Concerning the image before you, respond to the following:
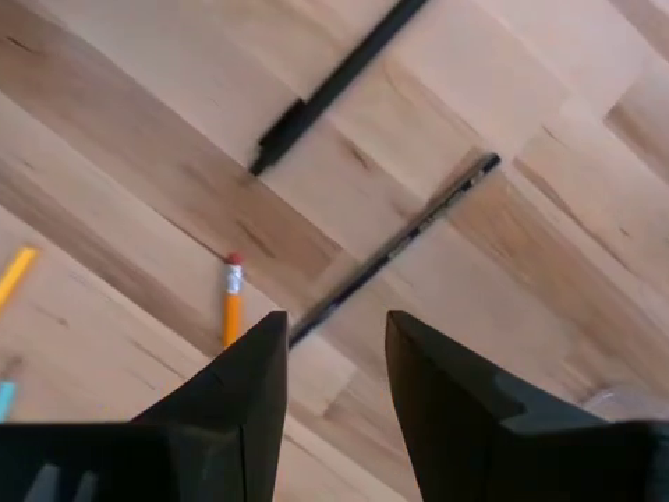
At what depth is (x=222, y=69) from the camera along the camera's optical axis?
0.695ft

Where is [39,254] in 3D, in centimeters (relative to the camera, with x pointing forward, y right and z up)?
(21.1, -14.5, -0.2)

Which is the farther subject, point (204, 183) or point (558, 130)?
point (558, 130)

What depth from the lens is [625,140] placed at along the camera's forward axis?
0.813ft

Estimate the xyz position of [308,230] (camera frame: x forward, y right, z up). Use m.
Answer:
(0.229, -0.013, 0.010)

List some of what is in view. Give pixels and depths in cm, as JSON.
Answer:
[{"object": "dark brown pencil", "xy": [395, 251], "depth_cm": 23.7}, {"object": "black pen", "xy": [342, 81], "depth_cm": 21.9}]

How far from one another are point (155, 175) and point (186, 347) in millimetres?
89

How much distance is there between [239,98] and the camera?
215 millimetres

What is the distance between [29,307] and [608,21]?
12.77 inches

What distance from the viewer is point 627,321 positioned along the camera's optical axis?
26.4cm

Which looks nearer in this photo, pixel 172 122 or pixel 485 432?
pixel 485 432

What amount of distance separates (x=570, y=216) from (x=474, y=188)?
5.6 cm

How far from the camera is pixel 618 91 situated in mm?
243

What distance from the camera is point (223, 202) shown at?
22.1 cm

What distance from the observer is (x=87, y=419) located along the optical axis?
0.226 metres

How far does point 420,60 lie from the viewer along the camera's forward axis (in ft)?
0.739

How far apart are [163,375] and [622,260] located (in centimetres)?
25.5

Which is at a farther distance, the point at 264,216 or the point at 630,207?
the point at 630,207
